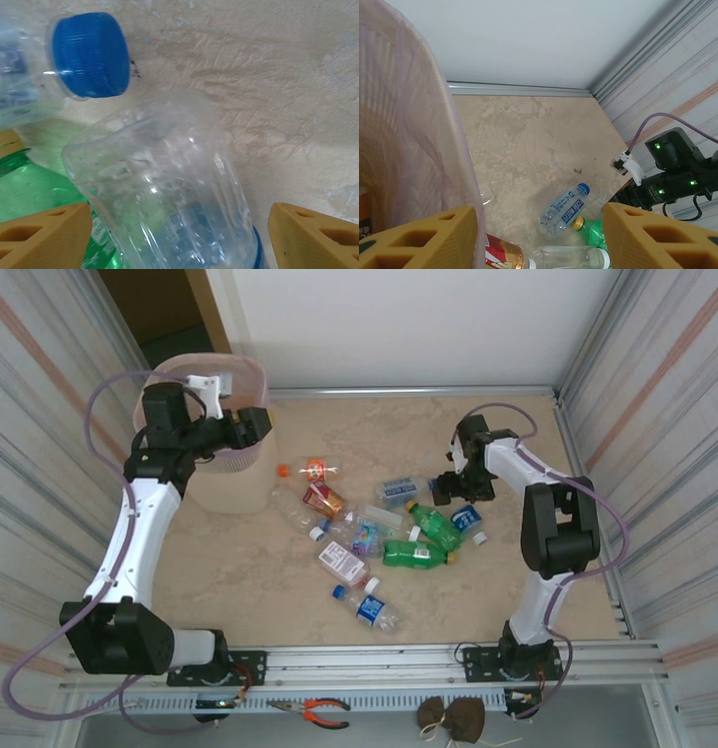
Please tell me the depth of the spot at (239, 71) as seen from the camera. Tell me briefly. Depth: 112 millimeters.
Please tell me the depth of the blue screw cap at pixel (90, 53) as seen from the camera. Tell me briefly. Depth: 77 millimeters.
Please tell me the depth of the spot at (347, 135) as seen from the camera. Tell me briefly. Depth: 116 millimeters.
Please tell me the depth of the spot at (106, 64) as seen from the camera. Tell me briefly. Depth: 79 millimeters.
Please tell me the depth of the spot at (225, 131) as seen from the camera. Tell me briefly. Depth: 123 millimeters.
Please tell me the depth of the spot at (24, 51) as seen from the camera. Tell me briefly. Depth: 121 millimeters.
